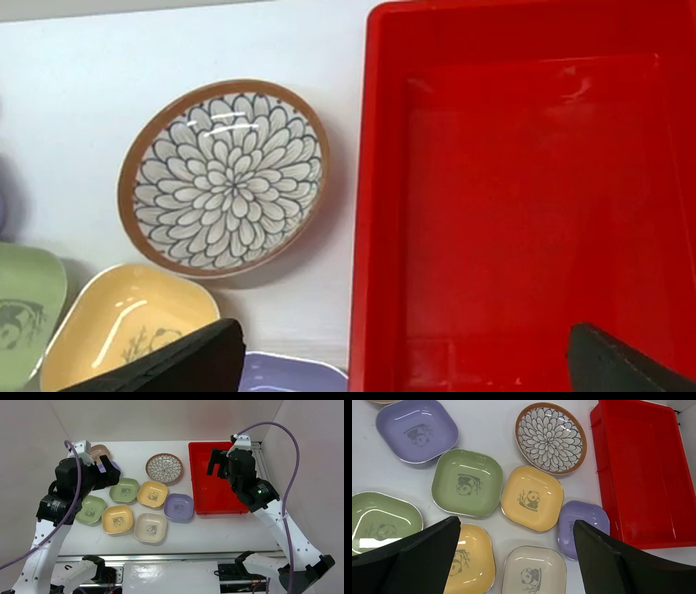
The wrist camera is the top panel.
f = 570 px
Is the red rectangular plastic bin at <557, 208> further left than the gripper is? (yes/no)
no
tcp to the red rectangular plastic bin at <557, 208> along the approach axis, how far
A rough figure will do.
0.28 metres
